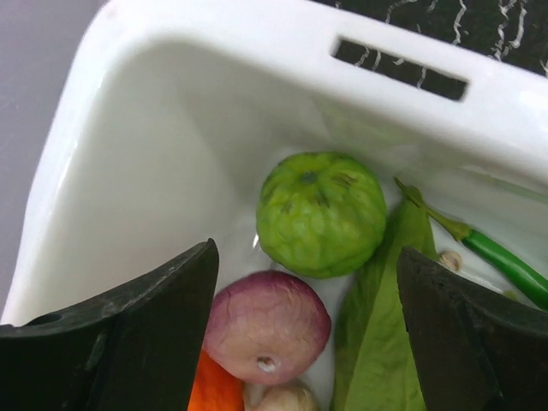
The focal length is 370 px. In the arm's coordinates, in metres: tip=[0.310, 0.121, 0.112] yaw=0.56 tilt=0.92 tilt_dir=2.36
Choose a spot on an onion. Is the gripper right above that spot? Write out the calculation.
Onion: at (266, 325)
Spot straight below the gripper: (326, 248)
Offset right in the image: about -0.035 m
Offset up in the image: about -0.042 m
Image right, in the arm's axes = (cos(yaw), sin(yaw)) = (cos(0.56), sin(0.56)) = (0.847, 0.531)
Image up, in the arm's axes = (-sin(yaw), cos(yaw)) = (-0.531, 0.847)
Move = offset right * image right + offset up * image up = -0.035 * (0.847, 0.531) + (-0.042) * (-0.531, 0.847) = (-0.007, -0.054) m
Goal = tip + move = (0.310, 0.121) + (-0.007, -0.054) = (0.303, 0.067) m
Distance to move = sqrt((-0.007)^2 + (-0.054)^2) = 0.054 m
Lined up (within 0.02 m)? 0.054 >= 0.02, so no
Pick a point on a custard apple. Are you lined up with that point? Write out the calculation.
Custard apple: at (322, 214)
Spot straight below the gripper: (326, 248)
Offset right in the image: about -0.002 m
Offset up in the image: about 0.016 m
Image right, in the arm's axes = (cos(yaw), sin(yaw)) = (cos(0.56), sin(0.56)) = (0.847, 0.531)
Image up, in the arm's axes = (-sin(yaw), cos(yaw)) = (-0.531, 0.847)
Move = offset right * image right + offset up * image up = -0.002 * (0.847, 0.531) + 0.016 * (-0.531, 0.847) = (-0.010, 0.012) m
Goal = tip + move = (0.310, 0.121) + (-0.010, 0.012) = (0.300, 0.133) m
Distance to move = sqrt((-0.010)^2 + 0.012^2) = 0.016 m
Lined up (within 0.02 m)? 0.016 < 0.02, so yes
